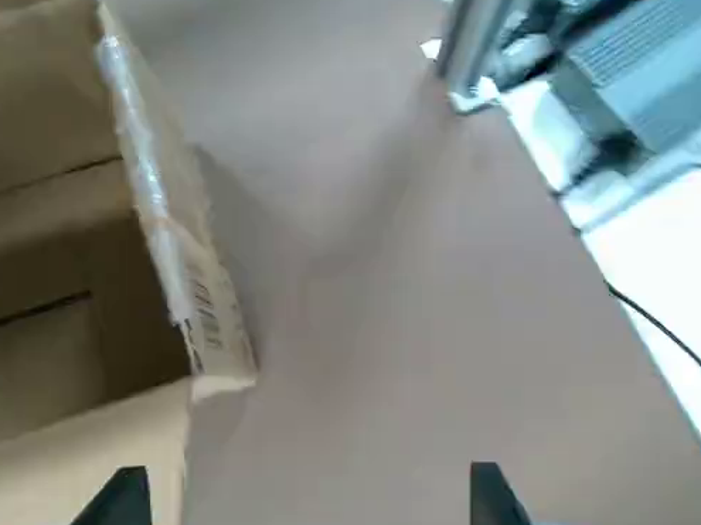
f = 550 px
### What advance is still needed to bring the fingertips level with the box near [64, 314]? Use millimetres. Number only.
299

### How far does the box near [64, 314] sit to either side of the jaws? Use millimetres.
226 to the left

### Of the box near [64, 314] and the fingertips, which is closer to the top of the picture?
the box near [64, 314]

